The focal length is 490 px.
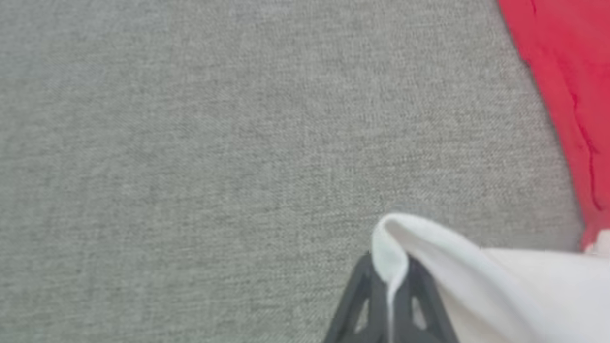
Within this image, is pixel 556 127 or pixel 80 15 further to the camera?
pixel 80 15

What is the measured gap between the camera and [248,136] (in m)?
0.166

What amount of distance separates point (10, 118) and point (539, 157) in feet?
0.589

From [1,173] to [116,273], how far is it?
2.41 inches

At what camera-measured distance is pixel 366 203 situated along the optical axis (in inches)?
5.59

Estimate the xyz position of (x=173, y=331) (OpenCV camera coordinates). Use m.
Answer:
(-0.034, 0.042, 0.132)

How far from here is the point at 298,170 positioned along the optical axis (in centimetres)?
15.4

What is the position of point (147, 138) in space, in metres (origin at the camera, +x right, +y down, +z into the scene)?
(-0.050, -0.010, 0.174)

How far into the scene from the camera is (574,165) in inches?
5.30

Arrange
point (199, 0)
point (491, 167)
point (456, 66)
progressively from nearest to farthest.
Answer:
point (491, 167)
point (456, 66)
point (199, 0)

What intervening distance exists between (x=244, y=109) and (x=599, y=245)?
0.391 ft

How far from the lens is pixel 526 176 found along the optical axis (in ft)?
0.448

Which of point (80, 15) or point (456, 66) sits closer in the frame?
point (456, 66)

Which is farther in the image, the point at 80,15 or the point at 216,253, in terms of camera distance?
the point at 80,15

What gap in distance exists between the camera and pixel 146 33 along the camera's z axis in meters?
0.210

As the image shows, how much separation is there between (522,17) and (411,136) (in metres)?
0.070

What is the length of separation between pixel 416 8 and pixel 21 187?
14.8 cm

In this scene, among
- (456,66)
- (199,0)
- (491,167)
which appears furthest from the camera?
(199,0)

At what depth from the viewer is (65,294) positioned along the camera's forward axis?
145 millimetres

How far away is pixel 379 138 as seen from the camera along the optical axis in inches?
6.11

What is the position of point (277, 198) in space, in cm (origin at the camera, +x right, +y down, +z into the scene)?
(-0.8, 0.8, 14.9)

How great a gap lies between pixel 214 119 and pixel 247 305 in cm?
6.8

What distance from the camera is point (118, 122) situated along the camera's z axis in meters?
0.181
